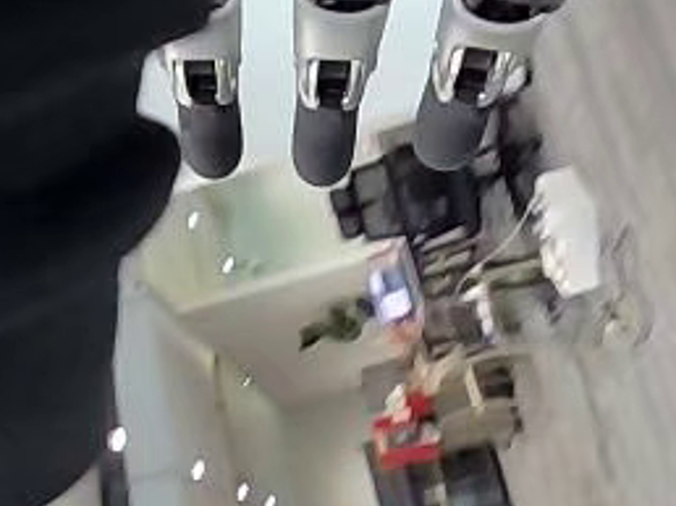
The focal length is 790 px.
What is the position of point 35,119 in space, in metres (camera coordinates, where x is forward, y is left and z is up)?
(0.054, 0.021, 0.009)

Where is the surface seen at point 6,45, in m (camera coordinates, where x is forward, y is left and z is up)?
(0.049, 0.021, 0.013)

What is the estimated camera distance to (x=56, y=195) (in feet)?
0.20

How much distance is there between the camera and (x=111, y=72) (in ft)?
0.20

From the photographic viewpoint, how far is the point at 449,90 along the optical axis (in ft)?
0.53

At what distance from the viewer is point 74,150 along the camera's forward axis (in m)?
0.06

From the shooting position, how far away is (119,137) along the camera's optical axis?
65 millimetres

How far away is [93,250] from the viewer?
0.07 m

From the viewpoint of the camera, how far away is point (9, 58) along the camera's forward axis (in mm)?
50

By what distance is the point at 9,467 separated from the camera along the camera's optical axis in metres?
0.09

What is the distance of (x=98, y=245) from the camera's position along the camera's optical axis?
0.07 metres
